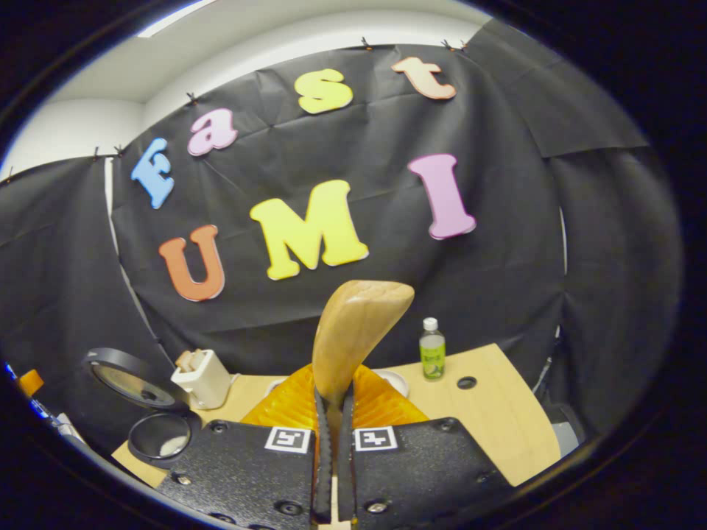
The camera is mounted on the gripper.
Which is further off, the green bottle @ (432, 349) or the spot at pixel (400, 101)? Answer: the spot at pixel (400, 101)
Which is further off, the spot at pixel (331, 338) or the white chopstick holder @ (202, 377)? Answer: the white chopstick holder @ (202, 377)
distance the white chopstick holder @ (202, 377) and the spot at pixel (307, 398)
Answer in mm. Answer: 669 mm
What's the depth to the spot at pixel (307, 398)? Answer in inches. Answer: 3.7 in
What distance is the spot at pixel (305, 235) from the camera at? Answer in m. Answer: 0.772 m
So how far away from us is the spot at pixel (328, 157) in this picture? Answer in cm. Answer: 71.6 cm
